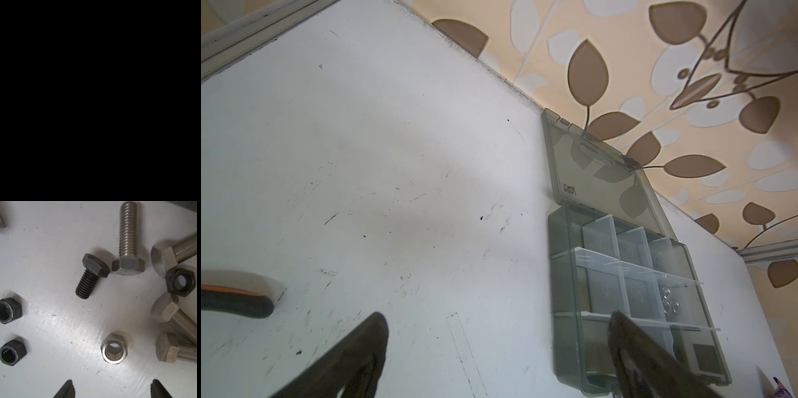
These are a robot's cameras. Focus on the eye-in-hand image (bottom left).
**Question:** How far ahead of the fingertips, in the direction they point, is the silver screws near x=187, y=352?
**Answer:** 3.1 centimetres.

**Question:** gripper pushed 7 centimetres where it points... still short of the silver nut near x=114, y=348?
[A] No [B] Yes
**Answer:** A

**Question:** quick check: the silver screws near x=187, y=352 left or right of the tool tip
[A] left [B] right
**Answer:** B

